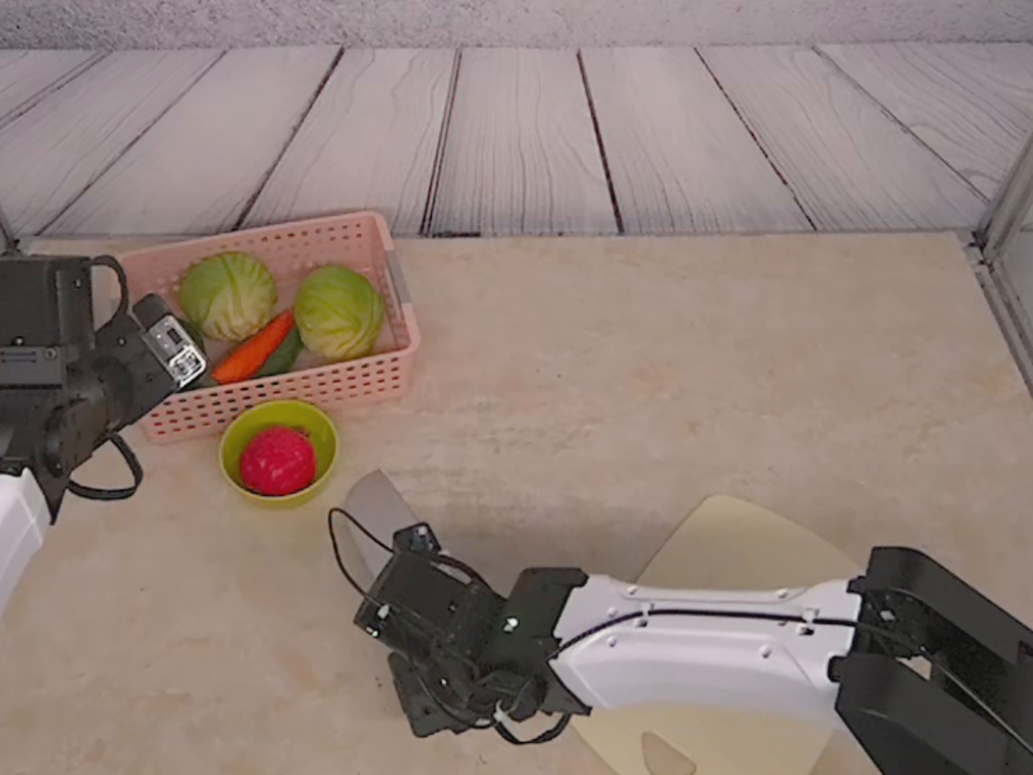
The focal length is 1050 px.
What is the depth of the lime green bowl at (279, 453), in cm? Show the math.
Actual size ≈ 11.7 cm
Edge pixels: (216, 453), (342, 453)
Size in pixels = 342 - 216 = 126 px
Depth = focal length * actual size / size in pixels = 1050 * 11.7 / 126 = 97.5 cm
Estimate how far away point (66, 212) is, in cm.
125.3
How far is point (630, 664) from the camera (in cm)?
57.0
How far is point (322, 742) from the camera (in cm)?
86.4
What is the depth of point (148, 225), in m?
1.263
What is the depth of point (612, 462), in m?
1.042
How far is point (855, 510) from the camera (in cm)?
100.4
